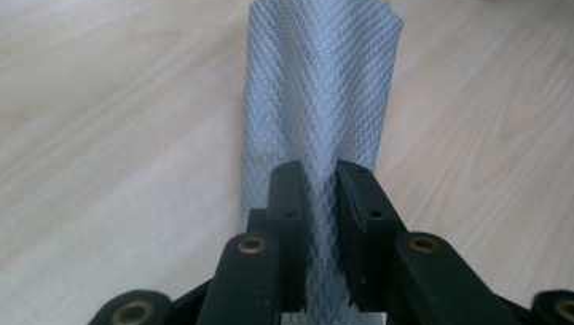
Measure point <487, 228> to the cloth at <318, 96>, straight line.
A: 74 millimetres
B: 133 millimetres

B: 133 millimetres

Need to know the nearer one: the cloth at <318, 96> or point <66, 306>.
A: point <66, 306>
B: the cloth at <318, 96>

B: the cloth at <318, 96>

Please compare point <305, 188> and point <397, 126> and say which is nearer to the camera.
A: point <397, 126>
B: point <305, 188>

B: point <305, 188>

